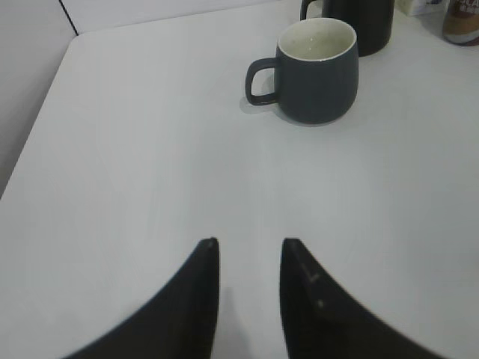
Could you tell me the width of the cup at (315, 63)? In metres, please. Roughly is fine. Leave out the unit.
0.11
